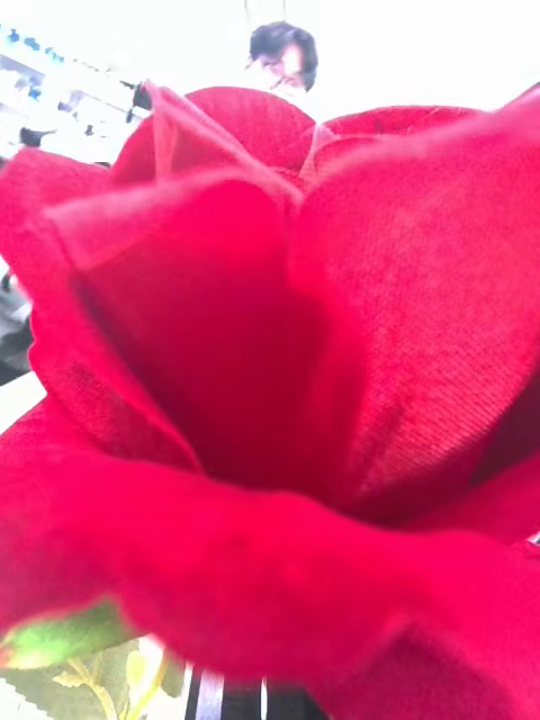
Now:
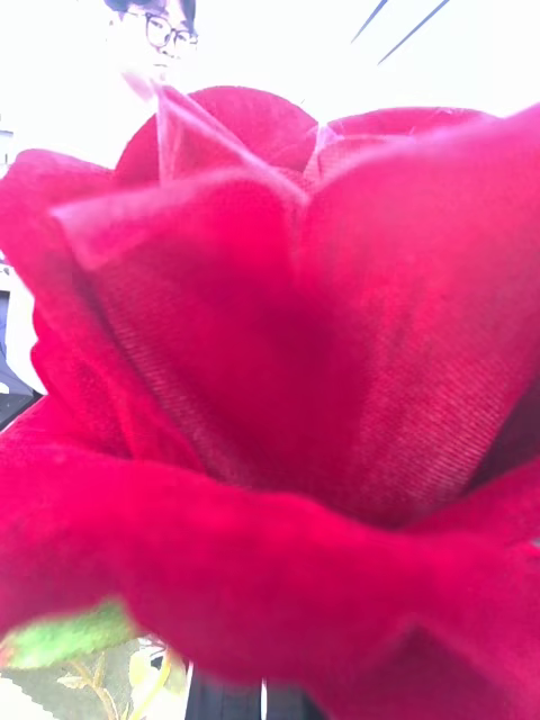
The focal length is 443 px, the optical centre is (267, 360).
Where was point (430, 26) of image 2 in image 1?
out of view
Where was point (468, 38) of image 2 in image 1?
out of view
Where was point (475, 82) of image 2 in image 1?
out of view
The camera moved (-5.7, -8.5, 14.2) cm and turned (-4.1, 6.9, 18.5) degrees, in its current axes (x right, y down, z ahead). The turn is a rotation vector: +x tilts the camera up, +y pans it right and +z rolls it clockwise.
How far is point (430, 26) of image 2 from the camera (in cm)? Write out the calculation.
Same point in image 1: out of view, so can't triangulate
Depth: about 303.8 cm
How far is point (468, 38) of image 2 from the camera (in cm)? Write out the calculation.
Same point in image 1: out of view, so can't triangulate
Depth: about 303.2 cm
